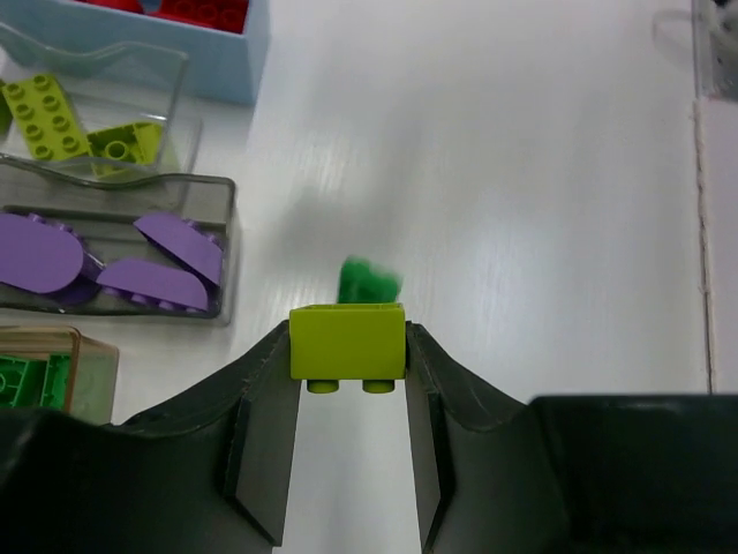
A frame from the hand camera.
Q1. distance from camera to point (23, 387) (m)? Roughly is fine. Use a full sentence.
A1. Along the camera's viewing axis, point (23, 387) is 0.25 m out.

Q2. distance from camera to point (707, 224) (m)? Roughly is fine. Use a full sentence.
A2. Along the camera's viewing axis, point (707, 224) is 0.38 m out.

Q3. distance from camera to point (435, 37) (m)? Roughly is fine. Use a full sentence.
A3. Along the camera's viewing axis, point (435, 37) is 0.38 m out.

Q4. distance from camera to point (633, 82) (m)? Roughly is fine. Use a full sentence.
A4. Along the camera's viewing axis, point (633, 82) is 0.40 m out.

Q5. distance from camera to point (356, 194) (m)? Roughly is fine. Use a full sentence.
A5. Along the camera's viewing axis, point (356, 194) is 0.33 m out.

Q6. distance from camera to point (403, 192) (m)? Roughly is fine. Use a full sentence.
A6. Along the camera's viewing axis, point (403, 192) is 0.34 m out.

